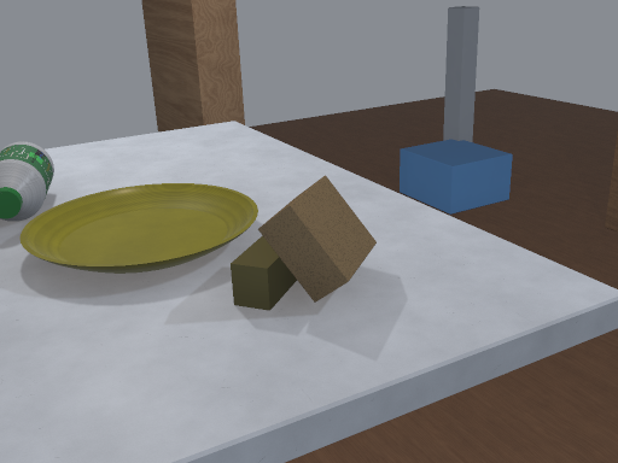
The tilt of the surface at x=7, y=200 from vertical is 0°.
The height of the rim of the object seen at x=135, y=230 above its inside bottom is 19 mm.
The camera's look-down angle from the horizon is 22°.
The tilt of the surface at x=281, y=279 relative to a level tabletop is 90°.
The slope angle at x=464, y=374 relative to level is 90°.
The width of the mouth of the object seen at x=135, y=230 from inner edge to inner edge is 215 mm.
